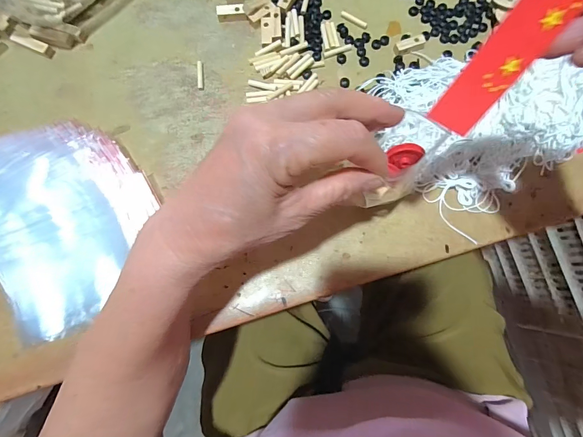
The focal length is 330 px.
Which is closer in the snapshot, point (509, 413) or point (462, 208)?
point (462, 208)

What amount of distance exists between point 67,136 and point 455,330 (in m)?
0.477

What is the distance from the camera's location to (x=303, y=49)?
1.101ft

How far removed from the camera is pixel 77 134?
1.024 feet

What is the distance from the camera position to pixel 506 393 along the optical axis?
391 millimetres

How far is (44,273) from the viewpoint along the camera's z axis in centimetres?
29.0

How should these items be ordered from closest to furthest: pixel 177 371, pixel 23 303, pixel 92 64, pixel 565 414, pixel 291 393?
pixel 177 371 → pixel 23 303 → pixel 92 64 → pixel 291 393 → pixel 565 414

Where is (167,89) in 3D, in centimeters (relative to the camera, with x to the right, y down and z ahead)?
(-12.6, -13.0, 33.3)

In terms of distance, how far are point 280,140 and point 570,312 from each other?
24.53 inches

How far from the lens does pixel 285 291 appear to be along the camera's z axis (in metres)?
0.289

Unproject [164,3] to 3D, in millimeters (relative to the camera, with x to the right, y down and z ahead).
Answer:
(-136, -231, 352)

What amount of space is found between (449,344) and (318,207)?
0.324 meters

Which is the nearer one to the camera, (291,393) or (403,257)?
(403,257)

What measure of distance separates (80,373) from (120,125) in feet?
0.730

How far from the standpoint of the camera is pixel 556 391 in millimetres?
596

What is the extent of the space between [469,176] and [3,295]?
16.95 inches

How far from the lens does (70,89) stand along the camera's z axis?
0.328 meters

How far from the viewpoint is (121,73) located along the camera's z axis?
33.4cm

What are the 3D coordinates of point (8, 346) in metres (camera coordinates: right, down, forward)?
(-0.239, 0.108, 0.277)

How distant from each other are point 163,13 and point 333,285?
0.333 metres

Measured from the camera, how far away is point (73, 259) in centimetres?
29.6

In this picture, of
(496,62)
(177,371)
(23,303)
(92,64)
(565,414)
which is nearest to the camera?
(496,62)

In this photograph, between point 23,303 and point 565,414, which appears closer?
point 23,303
